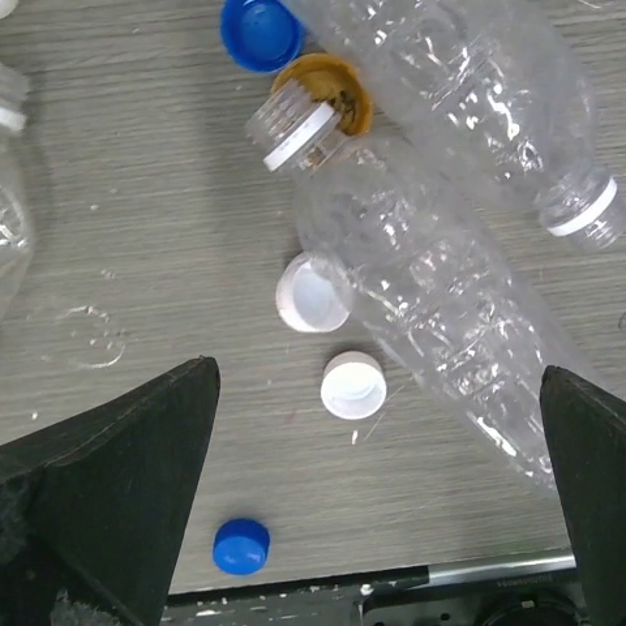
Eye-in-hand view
> Before I do anything, I need to know how wide the blue cap located at x=239, y=553 is. Answer in centimetres. No need to be exact.
About 3 cm.
> the white cap located at x=354, y=385 how wide
Answer in centimetres. No need to be exact.
About 3 cm.
> Looking at this photo, what's the depth of the blue cap located at x=239, y=553? Answer in centimetres. No need to be exact.
About 30 cm.
> Calculate the distance from the white cap located at x=354, y=385 to the blue cap located at x=239, y=553. Answer in centimetres. No need to be exact.
About 12 cm.
> Where along the depth axis is the white cap located at x=354, y=385, counting from the camera? Answer in centimetres. No need to be exact.
About 27 cm.
